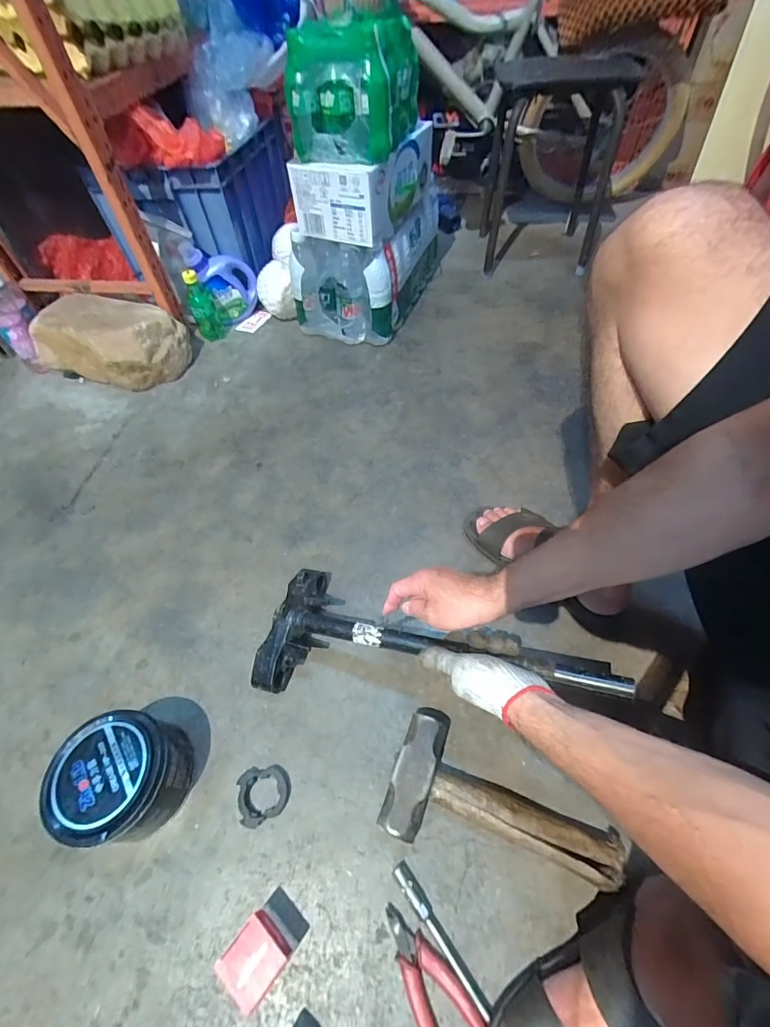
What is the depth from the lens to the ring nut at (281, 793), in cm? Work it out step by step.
Edge pixels: (255, 766), (255, 829)
Real size across the line of sight ≈ 7.5 cm
Size in pixels = 829 − 766 = 63 px
Focal length ≈ 420 px
Depth = focal length × real size / size in pixels = 420 × 7.5 / 63 = 50.0 cm
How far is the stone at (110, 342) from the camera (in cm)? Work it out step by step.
Edge pixels: (30, 322), (192, 362)
Real size across the line of sight ≈ 39.2 cm
Size in pixels = √((192 − 30)² + (362 − 322)²) = 167 px
Depth = focal length × real size / size in pixels = 420 × 39.2 / 167 = 98.6 cm
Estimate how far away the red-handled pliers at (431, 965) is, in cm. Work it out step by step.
Edge pixels: (388, 903), (467, 1026)
Real size across the line of sight ≈ 14.3 cm
Size in pixels = √((467 − 388)² + (1026 − 903)²) = 146 px
Depth = focal length × real size / size in pixels = 420 × 14.3 / 146 = 41.1 cm
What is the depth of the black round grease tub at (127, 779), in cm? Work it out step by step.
Edge pixels: (42, 777), (195, 776)
Real size across the line of sight ≈ 17.7 cm
Size in pixels = √((195 − 42)² + (777 − 776)²) = 153 px
Depth = focal length × real size / size in pixels = 420 × 17.7 / 153 = 48.6 cm
